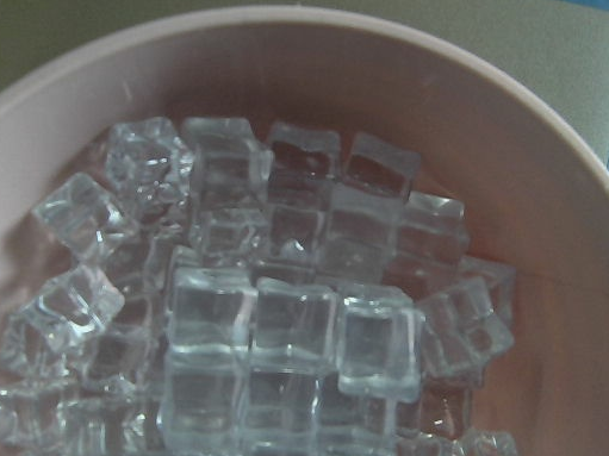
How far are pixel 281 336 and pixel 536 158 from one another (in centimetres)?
8.6

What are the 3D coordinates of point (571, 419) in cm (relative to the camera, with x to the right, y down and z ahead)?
(8.2, 5.9, 16.8)

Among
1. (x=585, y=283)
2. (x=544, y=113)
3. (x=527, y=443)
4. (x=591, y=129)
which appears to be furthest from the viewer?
(x=591, y=129)

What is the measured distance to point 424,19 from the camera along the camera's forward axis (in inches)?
8.77

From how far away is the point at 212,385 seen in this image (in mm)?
162

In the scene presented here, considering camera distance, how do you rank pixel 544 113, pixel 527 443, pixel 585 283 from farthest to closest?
pixel 527 443 > pixel 585 283 > pixel 544 113

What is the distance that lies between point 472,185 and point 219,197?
0.079 m

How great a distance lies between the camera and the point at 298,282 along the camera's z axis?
0.169 metres

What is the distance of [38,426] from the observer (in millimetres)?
164

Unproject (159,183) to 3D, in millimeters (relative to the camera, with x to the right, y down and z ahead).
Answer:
(-42, -13, 161)

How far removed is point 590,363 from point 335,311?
3.03 inches

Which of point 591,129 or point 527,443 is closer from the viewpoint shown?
point 527,443

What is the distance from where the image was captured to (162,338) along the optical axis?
6.47 inches

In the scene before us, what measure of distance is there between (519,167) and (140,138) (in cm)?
10.6

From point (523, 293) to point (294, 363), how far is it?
0.257ft

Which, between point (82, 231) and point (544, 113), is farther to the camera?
point (82, 231)

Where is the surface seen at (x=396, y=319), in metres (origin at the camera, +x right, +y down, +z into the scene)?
(0.028, 0.028, 0.165)

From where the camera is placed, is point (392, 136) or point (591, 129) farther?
point (591, 129)

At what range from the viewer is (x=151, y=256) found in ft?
0.543

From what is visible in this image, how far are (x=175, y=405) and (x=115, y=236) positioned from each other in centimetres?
5.3

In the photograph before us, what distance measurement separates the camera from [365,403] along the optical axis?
169 mm

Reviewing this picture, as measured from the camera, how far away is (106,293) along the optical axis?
0.165m

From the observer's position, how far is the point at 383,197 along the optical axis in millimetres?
172
